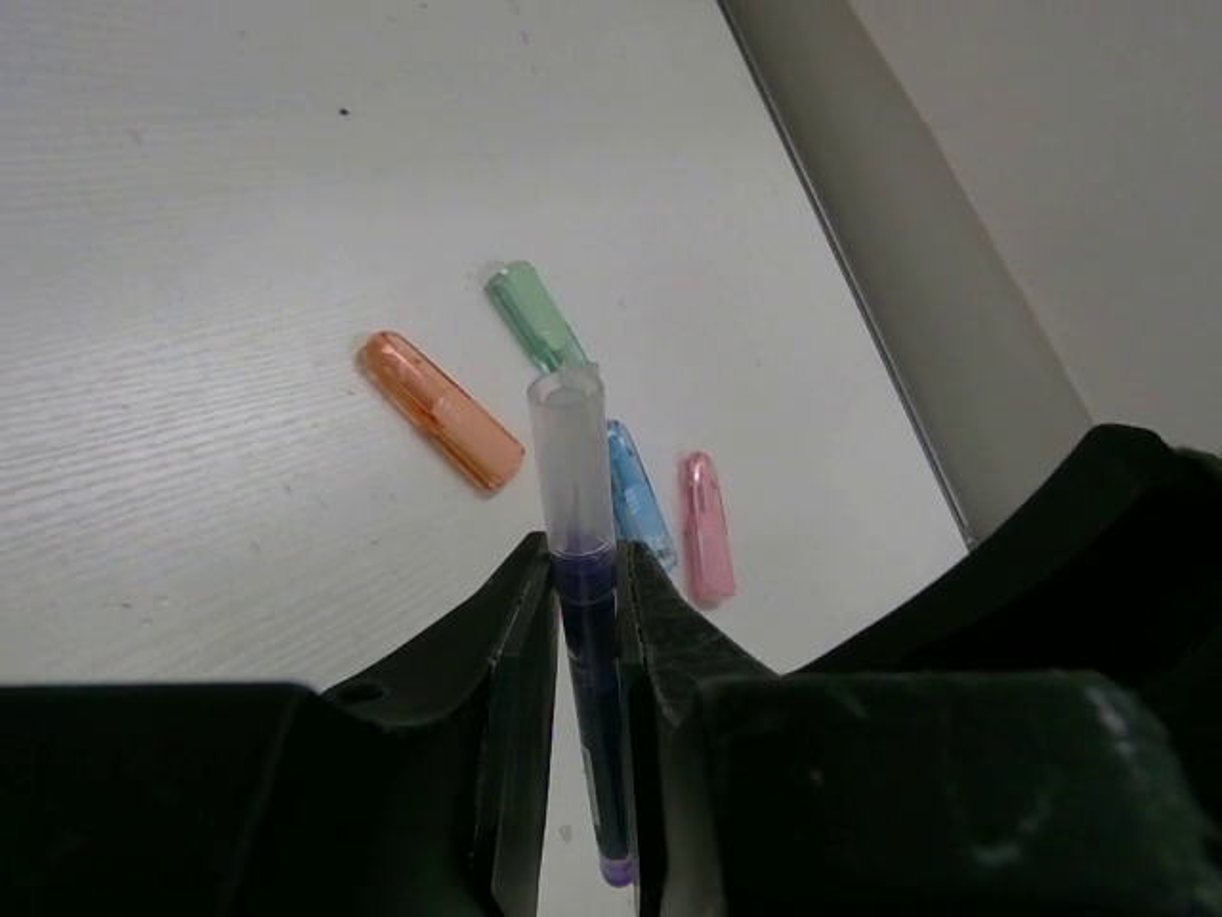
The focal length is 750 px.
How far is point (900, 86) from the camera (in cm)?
60.9
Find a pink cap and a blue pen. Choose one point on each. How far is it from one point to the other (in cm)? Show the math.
Pink cap: at (707, 535), depth ≈ 41.3 cm
Blue pen: at (566, 400), depth ≈ 11.3 cm
Difference in the image plane ≈ 7.4 cm
Depth difference = 41.3 − 11.3 = 30.0 cm
Total distance = √(difference in the image plane² + depth difference²) = √(7.4² + 30.0²) = 30.9 cm
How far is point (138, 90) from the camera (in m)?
0.285
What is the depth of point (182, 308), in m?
0.273
